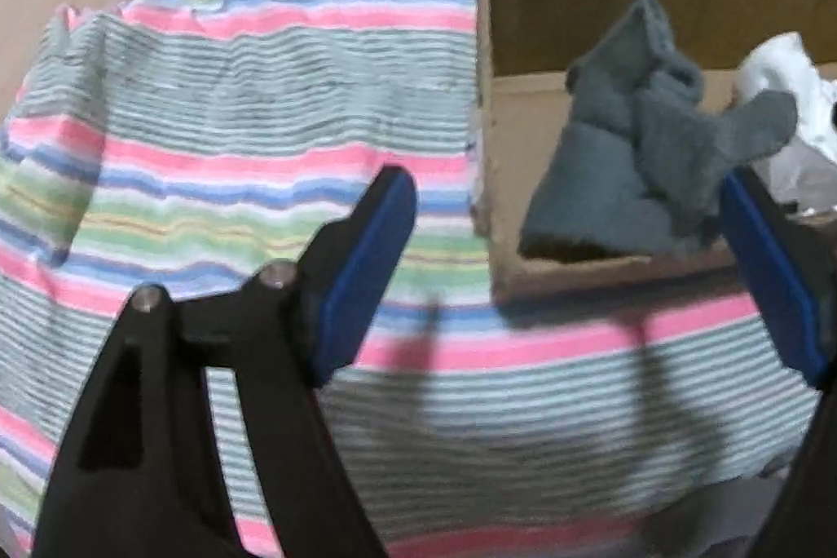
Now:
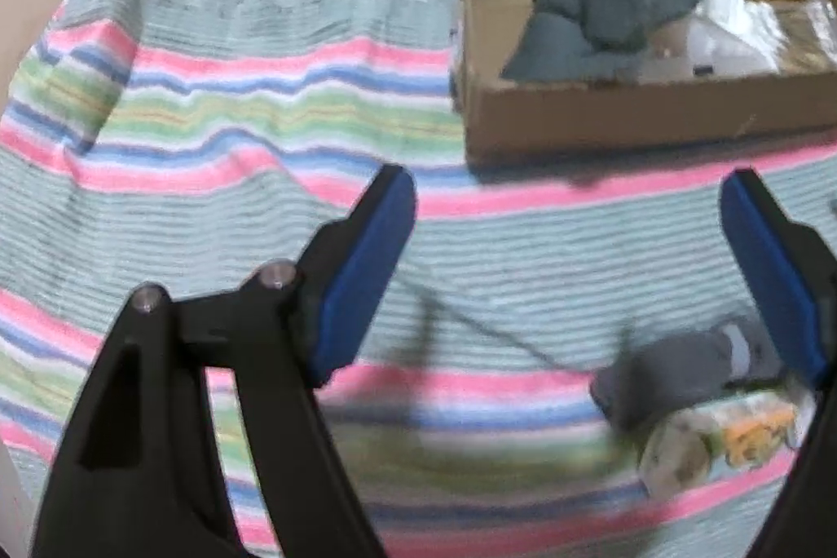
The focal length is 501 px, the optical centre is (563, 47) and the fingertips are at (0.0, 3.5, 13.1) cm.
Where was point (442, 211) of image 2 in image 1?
[464, 362]
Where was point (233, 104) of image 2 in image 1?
[214, 221]
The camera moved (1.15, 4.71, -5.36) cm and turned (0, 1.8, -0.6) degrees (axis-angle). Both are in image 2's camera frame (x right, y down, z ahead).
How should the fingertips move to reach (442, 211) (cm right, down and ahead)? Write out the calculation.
In image 1: (464, 362)
Lens distortion: too large to triangulate
Depth: about 21.7 cm
Right of the camera: about -5.6 cm
Down from the camera: about 7.6 cm
Offset = (right, down, depth) - fingertips = (-5.6, 7.6, 21.7) - (0.0, 3.5, 13.1) = (-5.6, 4.1, 8.6) cm
Is that point where the fingertips would close? no
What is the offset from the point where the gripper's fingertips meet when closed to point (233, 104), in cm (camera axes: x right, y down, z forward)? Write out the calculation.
In image 1: (214, 221)
Lens distortion: too large to triangulate
Depth: about 22.5 cm
Right of the camera: about -17.7 cm
Down from the camera: about 3.1 cm
Offset = (right, down, depth) - fingertips = (-17.7, 3.1, 22.5) - (0.0, 3.5, 13.1) = (-17.7, -0.4, 9.4) cm
Is that point where the fingertips would close? no
